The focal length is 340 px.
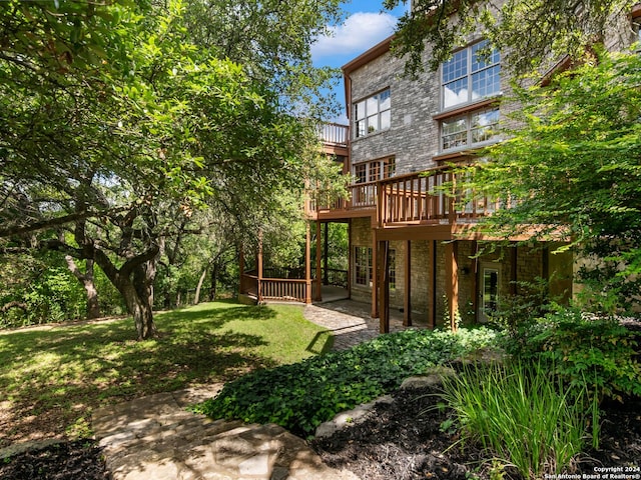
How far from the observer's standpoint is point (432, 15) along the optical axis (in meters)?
5.07

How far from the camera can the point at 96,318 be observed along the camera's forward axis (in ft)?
44.3

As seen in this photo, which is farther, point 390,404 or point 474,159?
point 474,159

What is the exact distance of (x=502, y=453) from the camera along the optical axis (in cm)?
211

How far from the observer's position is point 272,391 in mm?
4074

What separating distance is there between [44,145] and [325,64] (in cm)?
727

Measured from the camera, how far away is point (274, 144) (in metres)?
4.71

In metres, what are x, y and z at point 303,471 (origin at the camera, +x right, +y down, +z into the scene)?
(-0.11, 1.60, 2.31)

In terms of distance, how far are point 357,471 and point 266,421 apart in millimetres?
1492

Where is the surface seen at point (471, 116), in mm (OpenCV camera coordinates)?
(4468, -3667, 9945)

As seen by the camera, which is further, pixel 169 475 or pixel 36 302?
pixel 36 302

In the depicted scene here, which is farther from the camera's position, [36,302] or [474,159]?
[36,302]

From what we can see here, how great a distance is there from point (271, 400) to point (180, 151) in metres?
2.93

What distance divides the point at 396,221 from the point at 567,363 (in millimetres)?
5447

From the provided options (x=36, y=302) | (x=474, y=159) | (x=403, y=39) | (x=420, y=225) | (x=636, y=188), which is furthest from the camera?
(x=36, y=302)

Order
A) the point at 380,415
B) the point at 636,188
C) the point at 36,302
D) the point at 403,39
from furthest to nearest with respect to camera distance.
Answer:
the point at 36,302
the point at 403,39
the point at 380,415
the point at 636,188

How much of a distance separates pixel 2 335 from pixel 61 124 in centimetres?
1085

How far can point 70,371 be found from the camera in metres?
6.77

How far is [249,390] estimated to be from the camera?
14.2 feet

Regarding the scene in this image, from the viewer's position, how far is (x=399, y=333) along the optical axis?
6203 millimetres

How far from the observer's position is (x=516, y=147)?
12.2 feet

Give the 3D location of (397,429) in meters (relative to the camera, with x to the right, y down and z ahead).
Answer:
(0.61, 1.52, 2.68)

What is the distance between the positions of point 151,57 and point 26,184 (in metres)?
3.02
